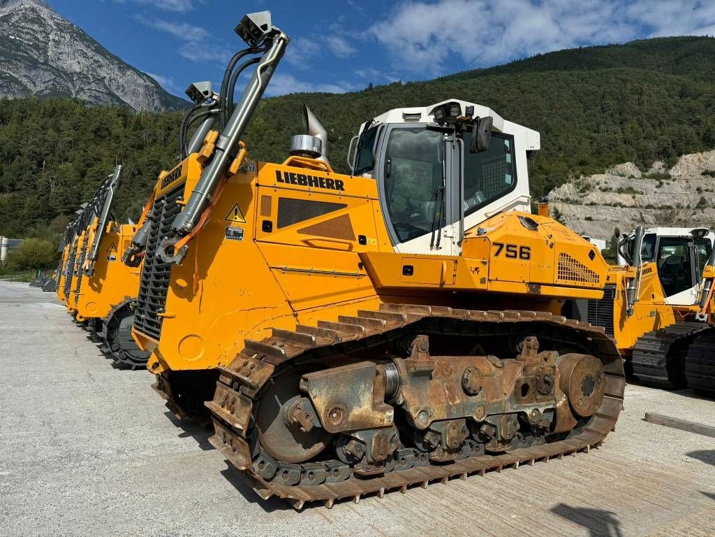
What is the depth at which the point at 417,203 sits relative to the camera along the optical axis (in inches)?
211

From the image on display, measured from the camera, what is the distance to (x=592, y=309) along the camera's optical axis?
34.4 ft

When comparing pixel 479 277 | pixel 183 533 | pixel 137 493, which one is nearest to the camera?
pixel 183 533

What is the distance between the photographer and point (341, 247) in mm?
4961

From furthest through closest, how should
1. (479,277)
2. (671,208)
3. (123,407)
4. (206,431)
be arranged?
(671,208) > (123,407) > (206,431) > (479,277)

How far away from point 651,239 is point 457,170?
26.1ft

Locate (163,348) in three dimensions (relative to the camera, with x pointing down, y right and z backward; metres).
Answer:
(0.62, -1.51, -4.23)

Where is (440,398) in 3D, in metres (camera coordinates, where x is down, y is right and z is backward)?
(1.12, 0.72, -4.69)

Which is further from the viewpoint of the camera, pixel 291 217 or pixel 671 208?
pixel 671 208

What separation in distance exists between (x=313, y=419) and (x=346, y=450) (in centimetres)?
39

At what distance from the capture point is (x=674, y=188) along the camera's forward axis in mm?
68375

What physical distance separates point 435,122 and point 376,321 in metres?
2.28

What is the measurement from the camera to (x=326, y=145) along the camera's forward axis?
616 centimetres

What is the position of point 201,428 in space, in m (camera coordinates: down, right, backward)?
(1.78, -1.74, -6.03)

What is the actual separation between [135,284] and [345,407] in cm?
971

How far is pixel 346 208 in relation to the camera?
200 inches

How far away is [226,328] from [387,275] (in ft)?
4.84

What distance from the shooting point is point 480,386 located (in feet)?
16.1

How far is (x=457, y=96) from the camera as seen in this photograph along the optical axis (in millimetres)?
76375

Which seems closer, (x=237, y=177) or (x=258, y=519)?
(x=258, y=519)

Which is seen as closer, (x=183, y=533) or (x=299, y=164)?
(x=183, y=533)

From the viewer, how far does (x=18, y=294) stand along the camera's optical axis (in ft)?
102

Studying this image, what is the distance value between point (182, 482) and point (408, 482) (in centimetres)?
187
